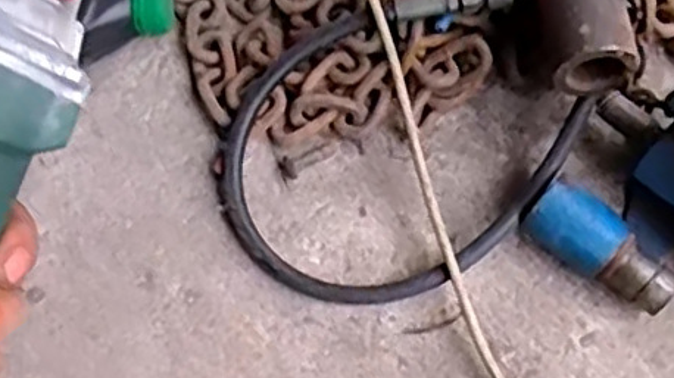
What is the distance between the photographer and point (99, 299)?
0.612m

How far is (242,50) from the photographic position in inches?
25.91

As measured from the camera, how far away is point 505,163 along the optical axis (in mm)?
644

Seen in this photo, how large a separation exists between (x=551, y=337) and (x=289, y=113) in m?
0.247

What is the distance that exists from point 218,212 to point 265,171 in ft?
0.153

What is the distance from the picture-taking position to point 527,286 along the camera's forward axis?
0.613m

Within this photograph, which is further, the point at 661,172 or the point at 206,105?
the point at 206,105

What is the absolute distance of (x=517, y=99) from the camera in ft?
2.169

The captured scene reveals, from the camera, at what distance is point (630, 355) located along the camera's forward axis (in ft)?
1.948

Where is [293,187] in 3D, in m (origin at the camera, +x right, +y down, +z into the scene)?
(-0.032, -0.001, 0.637)

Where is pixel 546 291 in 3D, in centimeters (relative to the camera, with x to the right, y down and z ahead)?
(14.8, 7.3, 61.0)

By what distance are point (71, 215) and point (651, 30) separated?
0.443 metres

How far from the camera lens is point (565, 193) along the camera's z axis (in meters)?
0.583

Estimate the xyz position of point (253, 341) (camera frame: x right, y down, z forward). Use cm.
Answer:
(-5.8, 10.6, 60.0)

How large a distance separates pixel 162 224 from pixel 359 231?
0.144 meters

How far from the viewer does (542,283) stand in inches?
24.12

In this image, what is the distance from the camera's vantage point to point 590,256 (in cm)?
57.7

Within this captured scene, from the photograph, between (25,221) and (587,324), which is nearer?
(25,221)

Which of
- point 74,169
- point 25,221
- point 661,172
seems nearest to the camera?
point 25,221

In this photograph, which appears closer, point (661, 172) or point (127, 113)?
point (661, 172)

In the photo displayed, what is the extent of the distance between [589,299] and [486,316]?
0.243ft

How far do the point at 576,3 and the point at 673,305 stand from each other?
223mm

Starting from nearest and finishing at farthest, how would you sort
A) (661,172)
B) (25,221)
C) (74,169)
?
(25,221) → (661,172) → (74,169)
